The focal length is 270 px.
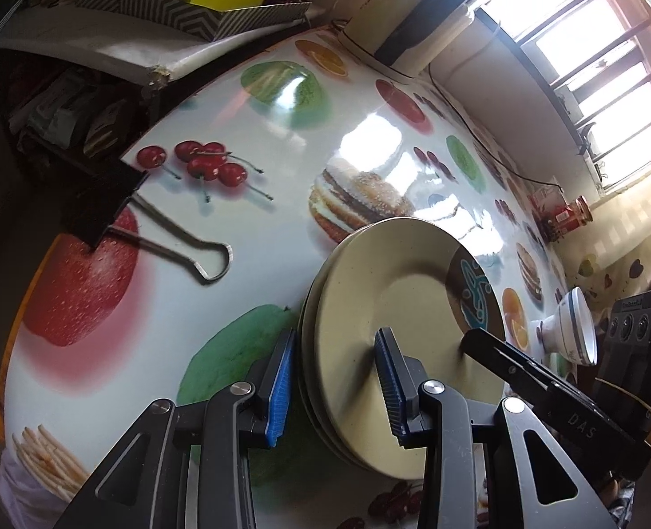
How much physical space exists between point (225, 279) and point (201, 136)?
0.09m

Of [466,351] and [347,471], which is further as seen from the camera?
[466,351]

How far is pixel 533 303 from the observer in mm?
297

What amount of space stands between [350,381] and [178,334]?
7.6 cm

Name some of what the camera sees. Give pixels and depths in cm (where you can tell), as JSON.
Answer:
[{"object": "binder clip", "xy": [126, 217], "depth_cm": 10.9}, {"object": "bowl", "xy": [573, 326]}]

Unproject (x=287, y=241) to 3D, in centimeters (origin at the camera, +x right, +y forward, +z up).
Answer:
(-2.1, 14.9, 1.3)

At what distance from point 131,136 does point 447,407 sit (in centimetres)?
53.0

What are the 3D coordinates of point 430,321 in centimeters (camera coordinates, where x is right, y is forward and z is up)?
(6.1, 14.8, -3.3)

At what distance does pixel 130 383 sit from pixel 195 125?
0.496ft

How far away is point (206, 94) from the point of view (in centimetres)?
15.7

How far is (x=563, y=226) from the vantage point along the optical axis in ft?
1.43

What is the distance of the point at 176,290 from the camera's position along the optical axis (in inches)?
4.39

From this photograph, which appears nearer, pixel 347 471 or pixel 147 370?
pixel 147 370

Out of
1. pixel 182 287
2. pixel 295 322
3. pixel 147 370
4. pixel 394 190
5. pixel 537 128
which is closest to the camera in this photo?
pixel 147 370

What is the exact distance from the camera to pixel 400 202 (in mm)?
211

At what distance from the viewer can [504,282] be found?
26.2 cm

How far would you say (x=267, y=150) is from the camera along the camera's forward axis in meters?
0.17

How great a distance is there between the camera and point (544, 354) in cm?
27.6
